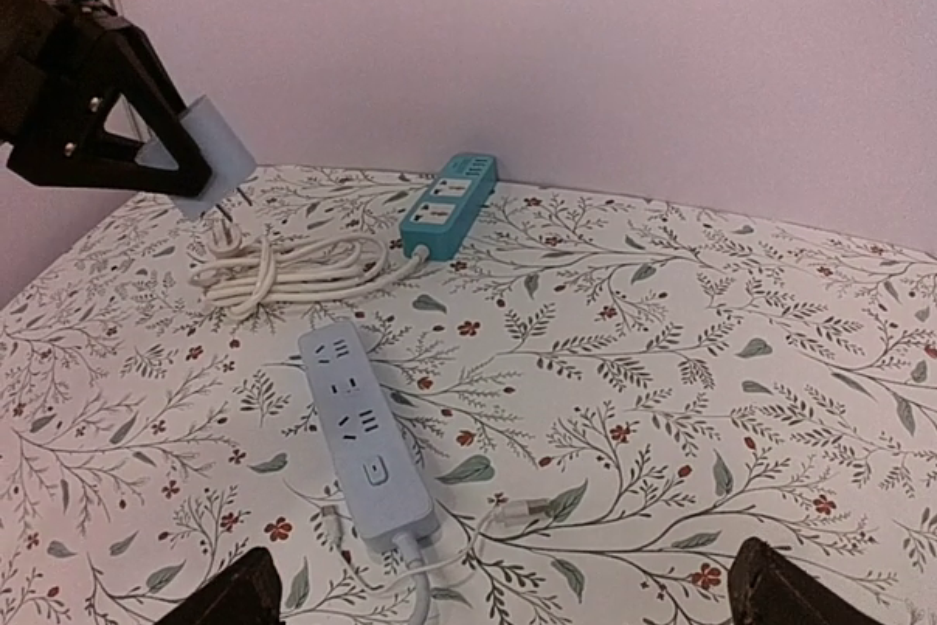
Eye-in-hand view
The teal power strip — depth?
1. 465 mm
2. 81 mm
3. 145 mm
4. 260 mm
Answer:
1
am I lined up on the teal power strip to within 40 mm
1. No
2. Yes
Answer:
1
